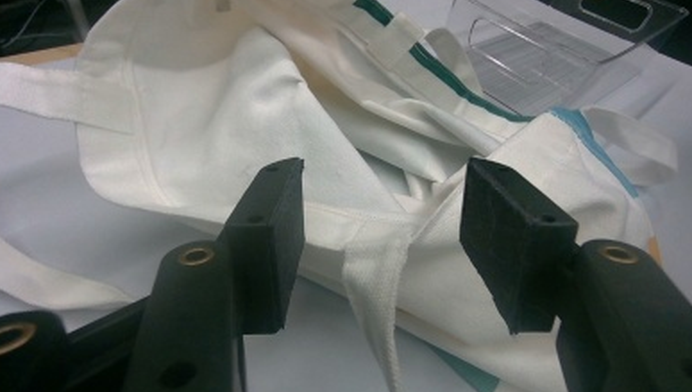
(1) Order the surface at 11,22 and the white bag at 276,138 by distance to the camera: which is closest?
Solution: The white bag at 276,138 is in front.
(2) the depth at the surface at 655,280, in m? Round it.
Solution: 0.06 metres from the camera.
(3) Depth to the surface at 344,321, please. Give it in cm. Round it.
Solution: About 21 centimetres.
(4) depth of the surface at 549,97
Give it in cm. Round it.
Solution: Roughly 35 centimetres from the viewpoint.
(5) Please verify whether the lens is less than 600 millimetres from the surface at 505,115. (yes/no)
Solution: Yes
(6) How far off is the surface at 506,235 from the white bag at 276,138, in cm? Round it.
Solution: I'd say 14 centimetres.
